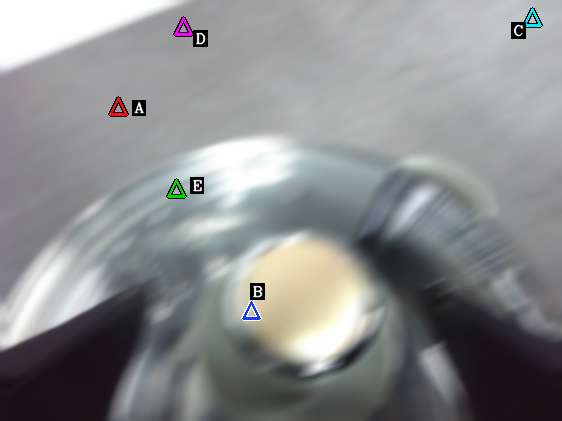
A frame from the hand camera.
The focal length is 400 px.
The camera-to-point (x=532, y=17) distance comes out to 63.1 centimeters.
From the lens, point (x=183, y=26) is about 57.3 centimeters away.
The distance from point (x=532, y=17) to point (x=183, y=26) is 54.2 centimeters.
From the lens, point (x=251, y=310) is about 12.7 centimeters away.
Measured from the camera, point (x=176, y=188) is 22.1 centimeters away.
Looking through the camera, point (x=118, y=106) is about 46.6 centimeters away.
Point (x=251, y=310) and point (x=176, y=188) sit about 11.6 centimeters from each other.
